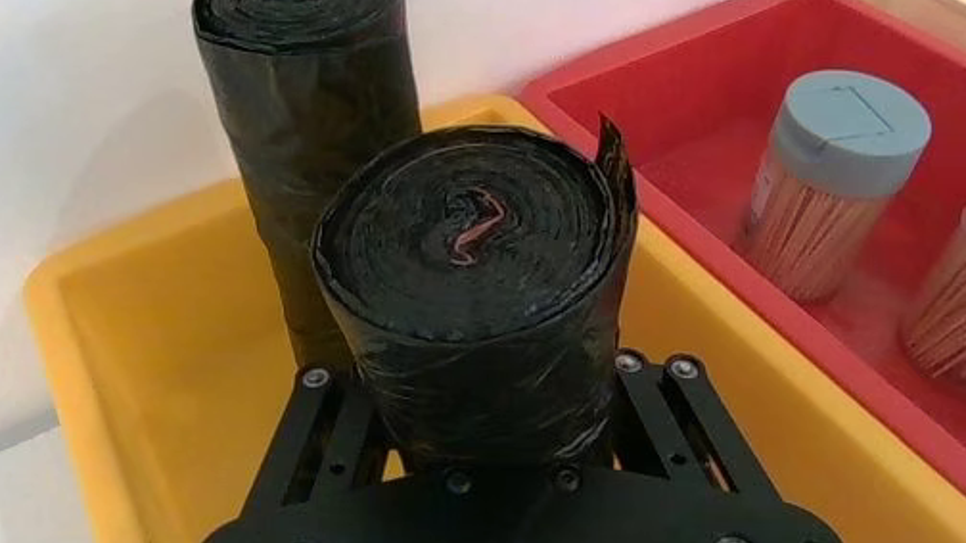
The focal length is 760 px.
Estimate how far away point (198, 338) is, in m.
0.259
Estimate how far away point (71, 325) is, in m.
0.212
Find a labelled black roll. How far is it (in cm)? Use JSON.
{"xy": [472, 252], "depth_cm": 11.0}
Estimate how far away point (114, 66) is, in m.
0.211
